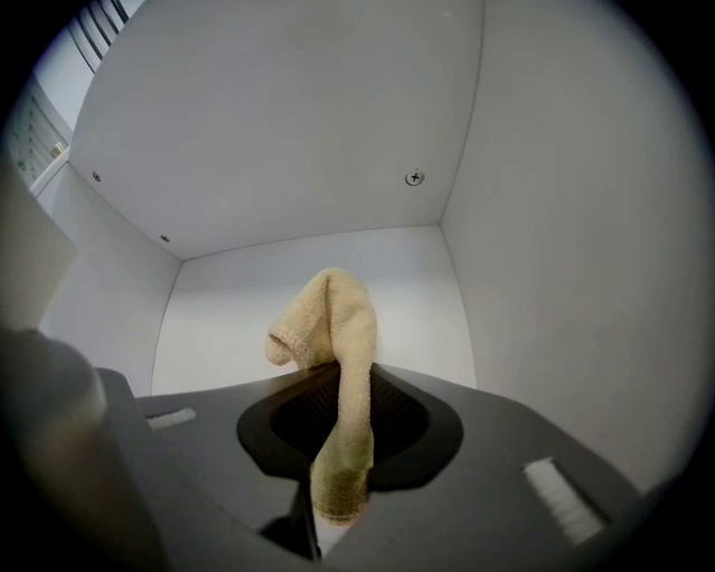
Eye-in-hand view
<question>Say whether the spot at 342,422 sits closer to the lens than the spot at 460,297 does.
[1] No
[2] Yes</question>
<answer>2</answer>
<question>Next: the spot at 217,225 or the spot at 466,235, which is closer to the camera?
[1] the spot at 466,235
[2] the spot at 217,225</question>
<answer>1</answer>
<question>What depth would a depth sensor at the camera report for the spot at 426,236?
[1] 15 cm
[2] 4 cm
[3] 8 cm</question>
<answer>1</answer>
